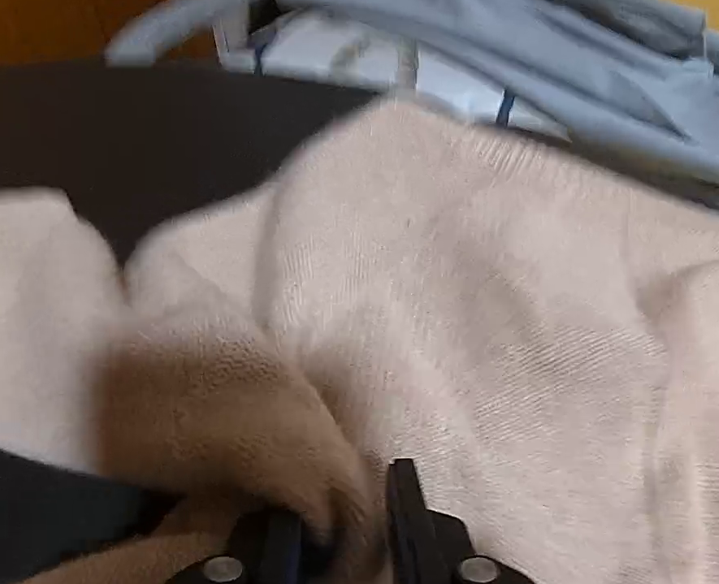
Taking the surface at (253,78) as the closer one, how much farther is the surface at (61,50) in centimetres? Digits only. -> 51
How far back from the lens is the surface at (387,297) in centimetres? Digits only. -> 19
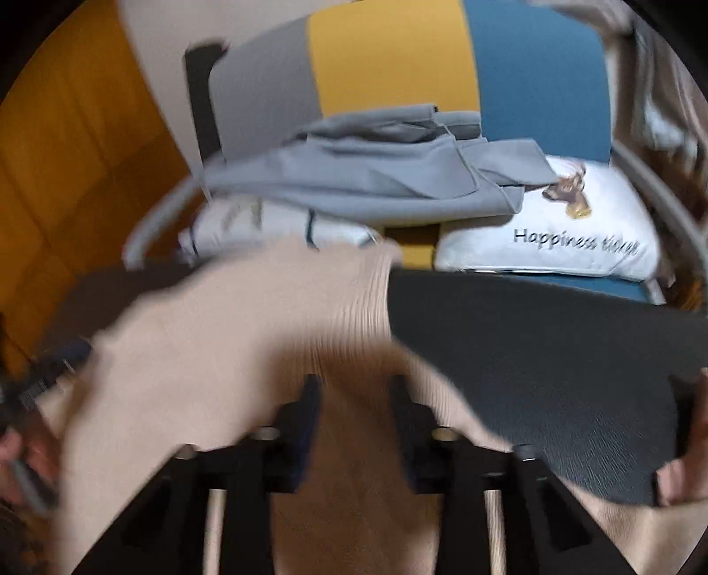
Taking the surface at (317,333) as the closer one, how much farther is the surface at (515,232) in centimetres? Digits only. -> 18
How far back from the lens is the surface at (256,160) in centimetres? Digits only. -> 57
